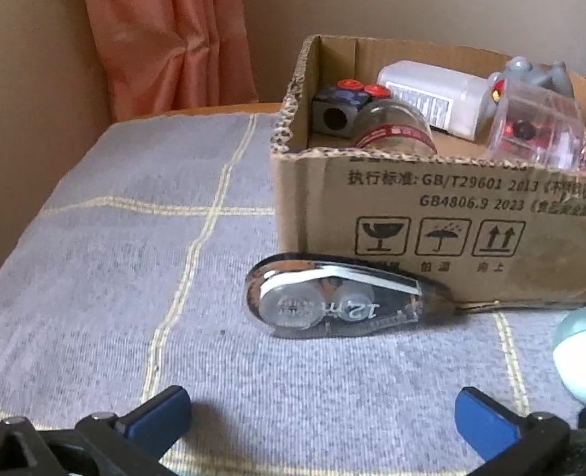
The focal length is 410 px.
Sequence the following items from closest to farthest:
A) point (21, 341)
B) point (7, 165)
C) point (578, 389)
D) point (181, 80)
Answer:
point (578, 389), point (21, 341), point (7, 165), point (181, 80)

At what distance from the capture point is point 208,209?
0.787 feet

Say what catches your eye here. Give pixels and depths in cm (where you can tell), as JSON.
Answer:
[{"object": "white bottle", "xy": [432, 97], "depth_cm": 27.7}, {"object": "curtain", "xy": [164, 20], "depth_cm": 49.6}, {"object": "grey checked blanket", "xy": [99, 277], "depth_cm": 19.7}, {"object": "clear correction tape dispenser", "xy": [345, 299]}]

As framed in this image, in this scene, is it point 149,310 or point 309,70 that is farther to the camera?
point 309,70

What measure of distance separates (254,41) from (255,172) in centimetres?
65.3

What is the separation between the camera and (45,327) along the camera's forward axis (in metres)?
0.170

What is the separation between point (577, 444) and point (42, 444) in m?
0.124

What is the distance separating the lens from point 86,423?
82 millimetres

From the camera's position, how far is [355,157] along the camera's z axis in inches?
5.07

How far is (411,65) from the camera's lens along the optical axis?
11.84 inches

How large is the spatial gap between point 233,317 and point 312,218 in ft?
0.202

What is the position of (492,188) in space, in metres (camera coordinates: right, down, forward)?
(0.070, -0.019, 0.131)

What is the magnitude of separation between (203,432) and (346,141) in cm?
20.8

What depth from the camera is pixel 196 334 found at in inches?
6.63

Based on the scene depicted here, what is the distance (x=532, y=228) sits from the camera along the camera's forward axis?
14.1 centimetres

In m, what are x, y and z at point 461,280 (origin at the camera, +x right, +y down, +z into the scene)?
(0.071, 0.017, 0.161)

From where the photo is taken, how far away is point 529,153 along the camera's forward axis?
157mm

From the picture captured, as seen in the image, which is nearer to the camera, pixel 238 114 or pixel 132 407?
pixel 132 407
